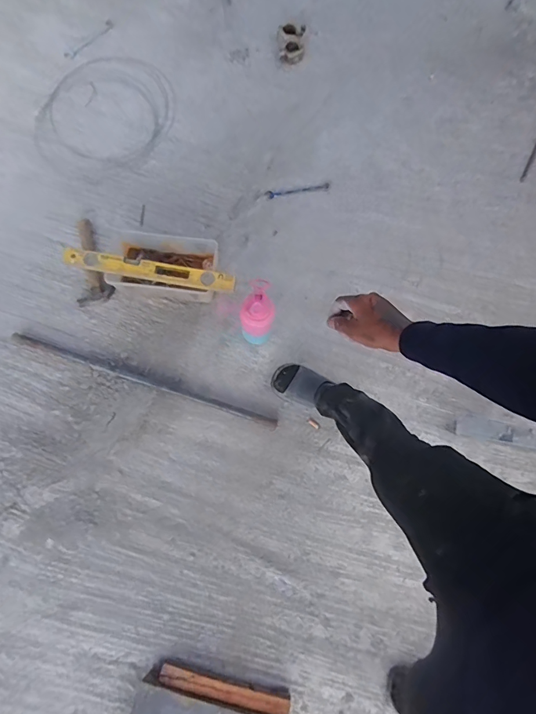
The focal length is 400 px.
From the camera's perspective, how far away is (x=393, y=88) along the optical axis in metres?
1.284

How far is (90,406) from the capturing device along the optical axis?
1115 mm

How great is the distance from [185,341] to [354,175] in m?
0.727

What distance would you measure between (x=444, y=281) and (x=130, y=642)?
129.3cm

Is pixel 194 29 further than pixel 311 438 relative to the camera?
Yes

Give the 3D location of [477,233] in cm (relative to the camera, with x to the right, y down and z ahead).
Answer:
(63.5, -37.5, 120.7)

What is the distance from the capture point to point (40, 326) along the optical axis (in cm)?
115.4

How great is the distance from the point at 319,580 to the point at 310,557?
5.9cm

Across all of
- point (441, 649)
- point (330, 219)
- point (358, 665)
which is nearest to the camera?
point (441, 649)

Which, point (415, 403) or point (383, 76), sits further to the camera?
point (383, 76)

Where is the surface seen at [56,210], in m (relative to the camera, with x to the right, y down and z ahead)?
(-0.642, -0.447, 1.211)

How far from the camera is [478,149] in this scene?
1.237 m

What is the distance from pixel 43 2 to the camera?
4.323 ft

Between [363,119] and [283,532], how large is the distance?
4.112ft

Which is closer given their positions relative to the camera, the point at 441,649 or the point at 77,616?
the point at 441,649

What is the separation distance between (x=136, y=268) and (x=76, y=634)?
0.940 metres

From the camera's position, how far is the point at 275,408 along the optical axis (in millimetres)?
1110

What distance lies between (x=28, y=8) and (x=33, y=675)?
77.53 inches

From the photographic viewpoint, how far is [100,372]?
1127mm

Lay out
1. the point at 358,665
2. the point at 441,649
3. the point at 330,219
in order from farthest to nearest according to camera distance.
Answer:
the point at 330,219
the point at 358,665
the point at 441,649

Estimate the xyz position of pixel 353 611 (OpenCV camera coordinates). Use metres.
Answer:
(0.217, 0.646, 1.011)

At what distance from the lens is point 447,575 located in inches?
22.62

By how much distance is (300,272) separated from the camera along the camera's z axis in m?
1.197
